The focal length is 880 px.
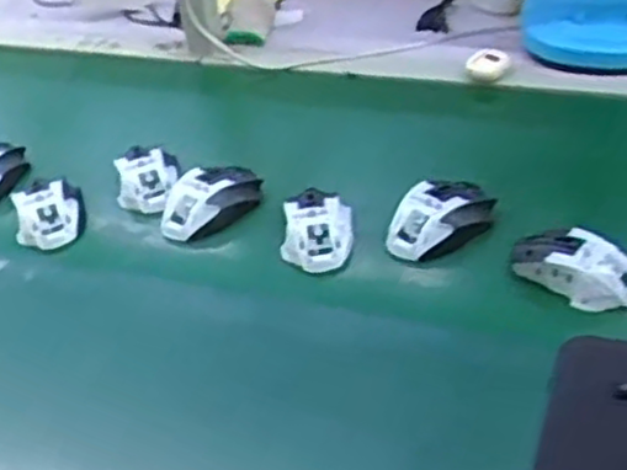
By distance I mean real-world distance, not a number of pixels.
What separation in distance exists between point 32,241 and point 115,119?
1.304ft

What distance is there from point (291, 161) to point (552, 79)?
34.4 cm

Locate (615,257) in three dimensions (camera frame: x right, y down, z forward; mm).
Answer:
(258, 19, 750)

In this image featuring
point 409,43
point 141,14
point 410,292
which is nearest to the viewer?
point 410,292

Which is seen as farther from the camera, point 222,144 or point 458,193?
point 222,144

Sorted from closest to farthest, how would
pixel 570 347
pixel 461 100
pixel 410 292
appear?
pixel 570 347 → pixel 410 292 → pixel 461 100

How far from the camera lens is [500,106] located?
3.420 ft

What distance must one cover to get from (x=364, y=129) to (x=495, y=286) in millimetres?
392

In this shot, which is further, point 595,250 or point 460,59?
point 460,59

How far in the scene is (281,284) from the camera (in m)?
0.83

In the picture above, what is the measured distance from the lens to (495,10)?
123.2 centimetres

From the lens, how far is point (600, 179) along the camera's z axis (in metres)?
0.88

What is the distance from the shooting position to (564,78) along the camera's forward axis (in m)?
1.04

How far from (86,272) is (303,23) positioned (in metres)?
0.54

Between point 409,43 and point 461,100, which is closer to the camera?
point 461,100

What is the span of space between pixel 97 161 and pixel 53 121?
85 mm

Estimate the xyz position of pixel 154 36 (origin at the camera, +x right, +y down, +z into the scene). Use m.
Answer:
(-0.228, -0.286, 1.274)

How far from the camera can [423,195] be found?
837 mm

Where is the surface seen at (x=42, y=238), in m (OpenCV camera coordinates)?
(-0.270, 0.003, 0.888)

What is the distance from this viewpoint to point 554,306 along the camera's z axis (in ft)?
2.47

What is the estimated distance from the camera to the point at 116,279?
87.9cm

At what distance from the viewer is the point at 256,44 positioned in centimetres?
119.6

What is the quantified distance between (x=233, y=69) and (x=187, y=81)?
6.4 centimetres
